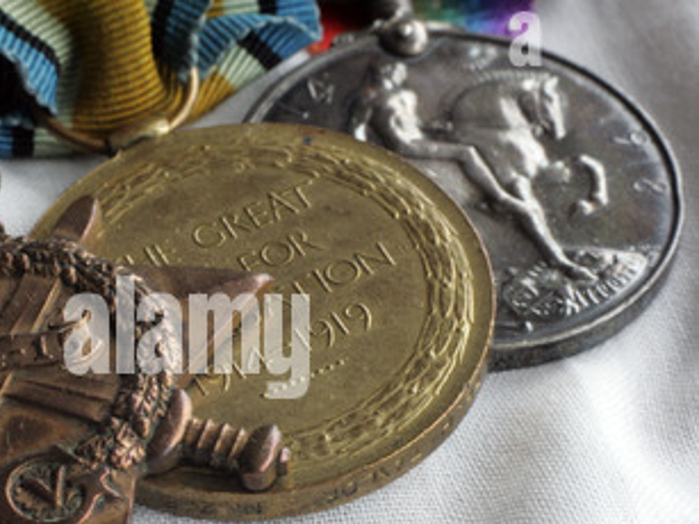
Question: Is the gold circular medal at x=347, y=279 small enough across to fit a 2 centimetres opening?
Answer: no

